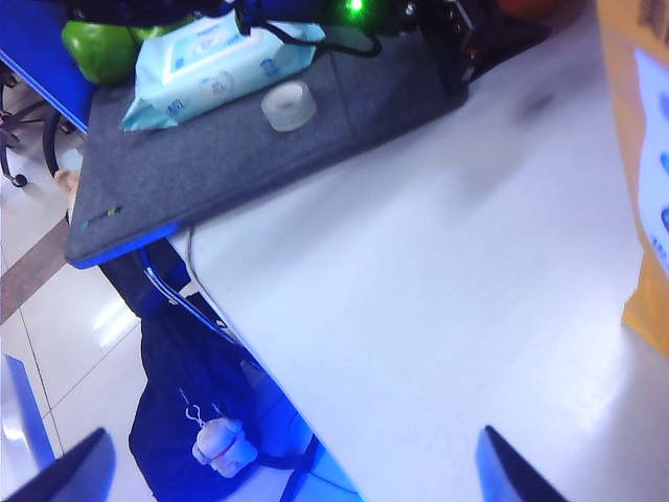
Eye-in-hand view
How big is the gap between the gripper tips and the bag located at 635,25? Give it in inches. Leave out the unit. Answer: 4.3
